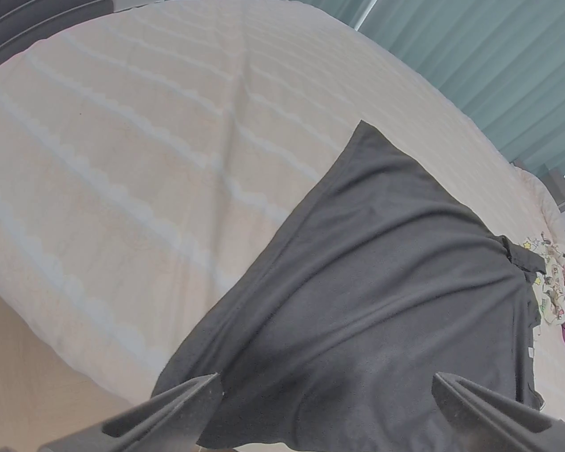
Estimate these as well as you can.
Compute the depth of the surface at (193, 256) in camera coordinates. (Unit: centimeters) 16.7 centimeters.
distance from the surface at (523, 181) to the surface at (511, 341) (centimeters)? 127.2 centimeters.
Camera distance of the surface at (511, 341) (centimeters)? 22.6 centimeters.
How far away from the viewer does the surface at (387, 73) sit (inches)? 25.7 inches.
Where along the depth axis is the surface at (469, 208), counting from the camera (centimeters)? 37.6 centimeters.
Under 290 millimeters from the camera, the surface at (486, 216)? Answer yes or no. No.
